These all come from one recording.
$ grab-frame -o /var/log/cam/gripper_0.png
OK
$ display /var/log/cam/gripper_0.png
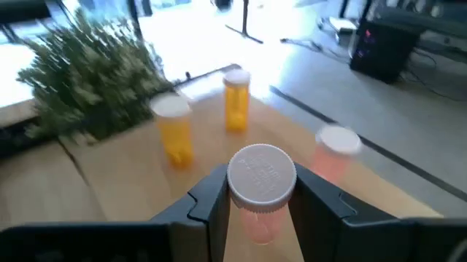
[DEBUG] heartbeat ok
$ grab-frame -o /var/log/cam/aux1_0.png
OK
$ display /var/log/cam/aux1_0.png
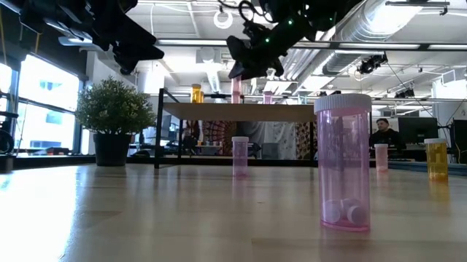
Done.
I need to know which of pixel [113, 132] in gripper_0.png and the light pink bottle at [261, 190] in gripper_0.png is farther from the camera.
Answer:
pixel [113, 132] in gripper_0.png
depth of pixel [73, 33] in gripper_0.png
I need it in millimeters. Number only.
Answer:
273
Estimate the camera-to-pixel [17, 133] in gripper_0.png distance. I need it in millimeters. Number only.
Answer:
411
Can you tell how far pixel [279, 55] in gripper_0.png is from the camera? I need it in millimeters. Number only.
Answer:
2611
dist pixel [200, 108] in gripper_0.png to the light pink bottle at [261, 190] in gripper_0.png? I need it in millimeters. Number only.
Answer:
203
